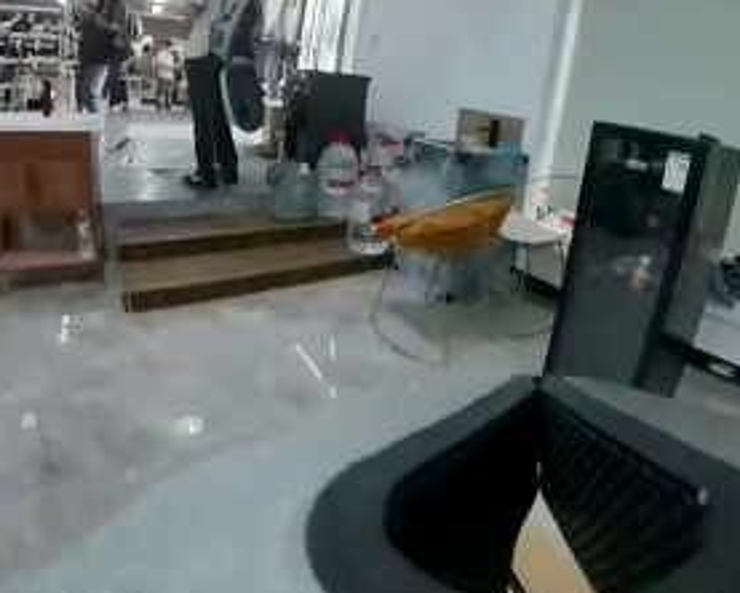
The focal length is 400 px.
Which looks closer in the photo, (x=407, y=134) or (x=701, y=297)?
(x=701, y=297)

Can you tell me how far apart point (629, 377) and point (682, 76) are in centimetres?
151.5

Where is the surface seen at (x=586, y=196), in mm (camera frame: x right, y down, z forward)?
(648, -289, 1083)

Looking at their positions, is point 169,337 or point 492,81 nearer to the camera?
point 169,337

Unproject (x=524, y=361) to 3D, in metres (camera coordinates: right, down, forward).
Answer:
(0.647, 0.309, 1.712)

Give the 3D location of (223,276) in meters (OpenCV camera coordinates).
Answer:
(-0.734, -0.080, 2.145)

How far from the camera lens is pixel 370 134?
3.25 metres

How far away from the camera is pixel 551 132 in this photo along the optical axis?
2.04 metres

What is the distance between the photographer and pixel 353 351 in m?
1.81

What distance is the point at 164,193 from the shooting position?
2.63 metres

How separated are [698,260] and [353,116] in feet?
8.81

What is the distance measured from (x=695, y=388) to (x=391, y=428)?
1.30 m

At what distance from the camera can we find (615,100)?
1.69 meters

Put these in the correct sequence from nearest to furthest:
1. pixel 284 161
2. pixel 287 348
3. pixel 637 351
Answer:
pixel 637 351 → pixel 287 348 → pixel 284 161

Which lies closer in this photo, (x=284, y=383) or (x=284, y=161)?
(x=284, y=383)

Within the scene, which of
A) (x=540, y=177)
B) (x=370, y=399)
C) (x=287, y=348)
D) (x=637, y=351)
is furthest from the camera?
(x=540, y=177)

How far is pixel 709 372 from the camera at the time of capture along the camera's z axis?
146.8cm

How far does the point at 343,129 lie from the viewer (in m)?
2.98

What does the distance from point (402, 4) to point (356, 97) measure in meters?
0.94

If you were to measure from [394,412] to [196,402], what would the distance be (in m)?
0.68

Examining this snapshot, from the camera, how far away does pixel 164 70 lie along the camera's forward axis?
20.135 ft

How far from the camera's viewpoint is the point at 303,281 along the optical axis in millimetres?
2330

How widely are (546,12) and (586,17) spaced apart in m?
0.25
